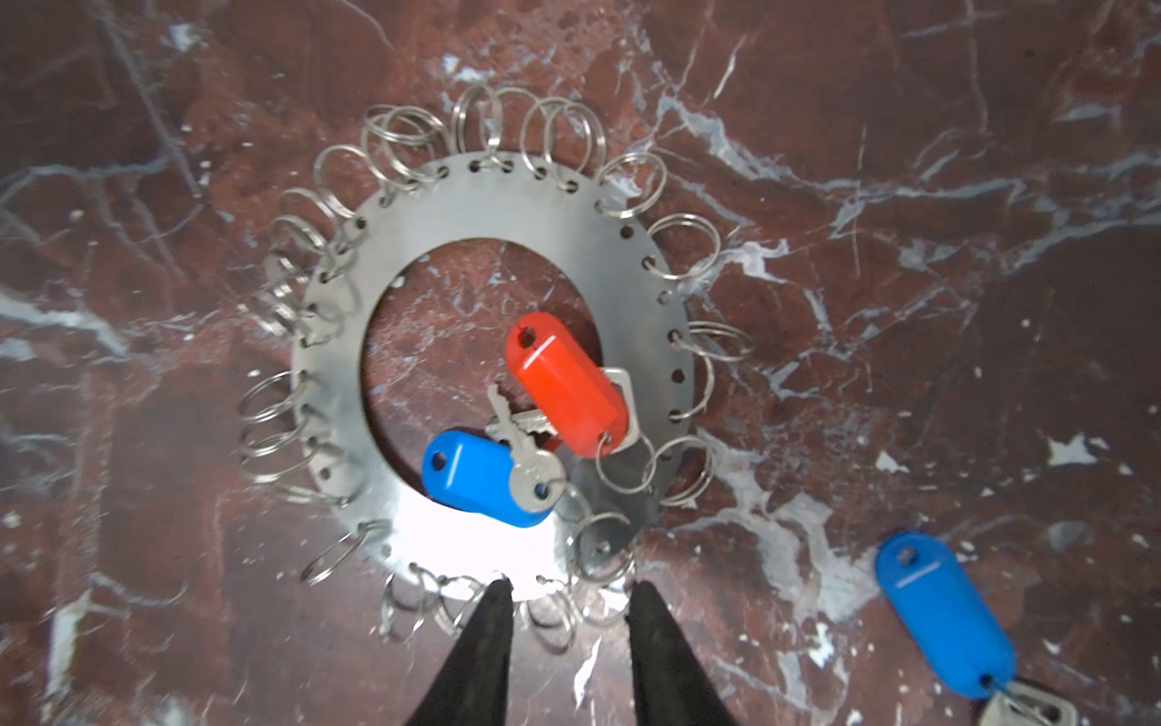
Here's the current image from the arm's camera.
From the camera's viewpoint, should the orange-red key near <570, 389> be moved left or right to close the sideways gap to the blue key near <937, 601>?
right
To narrow the gap between the orange-red key near <570, 389> and the blue key near <937, 601> by nudging only the blue key near <937, 601>, which side of the blue key near <937, 601> do you touch, right or left, in the camera's view?
right
